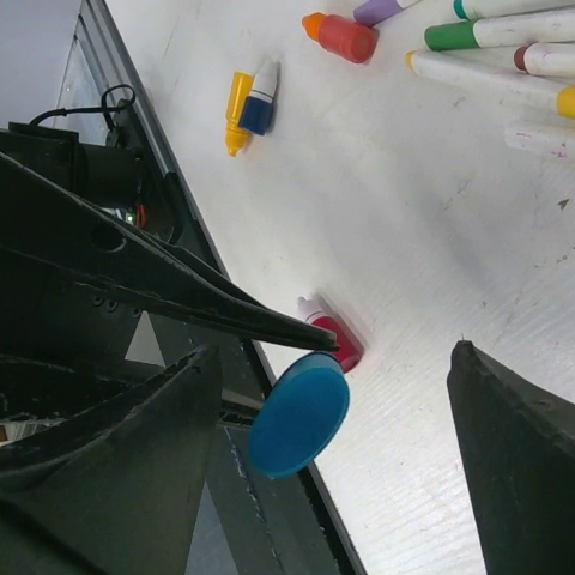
**If a robot that mixes up left and right were told to grab the one on the left in this view, which of the orange bottle at (344,36) or the yellow bottle at (238,137) would it grab? Return JSON.**
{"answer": "the orange bottle"}

**Which answer, right or left, is the mistaken side of the gripper where the yellow bottle at (238,137) sits in the camera view? Return JSON.**
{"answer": "right"}

